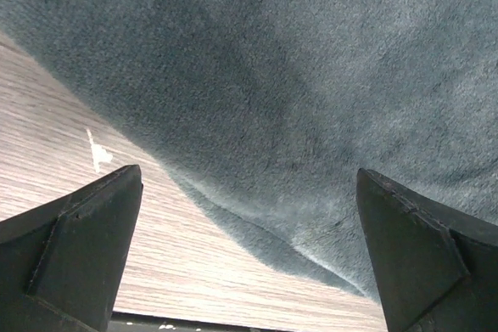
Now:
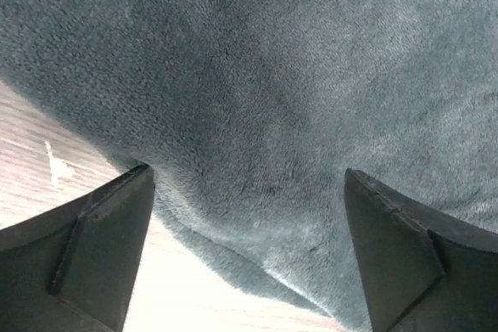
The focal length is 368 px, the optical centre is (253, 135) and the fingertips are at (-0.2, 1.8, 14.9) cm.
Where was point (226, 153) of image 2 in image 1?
[247, 131]
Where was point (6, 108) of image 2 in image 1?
[52, 99]
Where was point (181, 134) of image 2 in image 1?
[194, 112]
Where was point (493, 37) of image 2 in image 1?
out of view
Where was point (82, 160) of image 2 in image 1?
[119, 146]
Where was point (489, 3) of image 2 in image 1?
out of view
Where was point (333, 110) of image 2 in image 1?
[348, 87]
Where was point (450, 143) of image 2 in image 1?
[466, 112]
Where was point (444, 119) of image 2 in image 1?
[458, 89]
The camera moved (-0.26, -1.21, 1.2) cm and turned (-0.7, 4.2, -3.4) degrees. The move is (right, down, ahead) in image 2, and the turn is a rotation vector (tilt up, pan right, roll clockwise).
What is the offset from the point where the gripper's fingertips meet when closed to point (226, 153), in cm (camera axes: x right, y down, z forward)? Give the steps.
Same point in image 1: (247, 131)
Lens distortion: small
Without the rotation = (247, 131) rotated by (0.7, -4.2, 3.4) degrees = (220, 125)
Parallax in y = 125 - 153 = -28 px
Pixels from centre = 125 - 135 = -10 px
Depth = (focal length · move down - pixels from centre · move ahead) / parallax = (368 · (-1.21) - (-10) · 1.2) / (-28) = (-445.28 - (-12)) / (-28) = -433.28 / (-28) = 15.5 cm
Right of the camera = (x - centre x) · depth / focal length = (226 - 253) · 15.5 / 368 = -1.1 cm
Down from the camera = (y - centre y) · depth / focal length = (153 - 135) · 15.5 / 368 = 0.8 cm
From the fingertips = (right, down, depth) - fingertips = (-1.1, 0.8, 15.5) - (-0.2, 1.8, 14.9) = (-0.9, -1.0, 0.6) cm
Between the fingers? maybe
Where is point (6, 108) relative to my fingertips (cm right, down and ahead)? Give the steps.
Same point in image 1: (52, 99)
Lens distortion: small
Without the rotation = (52, 99) rotated by (0.7, -4.2, 3.4) degrees = (18, 80)
Parallax in y = 80 - 108 = -28 px
Pixels from centre = 80 - 135 = -55 px
Depth = (focal length · move down - pixels from centre · move ahead) / parallax = (368 · (-1.21) - (-55) · 1.2) / (-28) = (-445.28 - (-66)) / (-28) = -379.28 / (-28) = 13.5 cm
Right of the camera = (x - centre x) · depth / focal length = (6 - 253) · 13.5 / 368 = -9.1 cm
Down from the camera = (y - centre y) · depth / focal length = (108 - 135) · 13.5 / 368 = -1.0 cm
From the fingertips = (right, down, depth) - fingertips = (-9.1, -1.0, 13.5) - (-0.2, 1.8, 14.9) = (-8.9, -2.8, -1.4) cm
Between the fingers? no
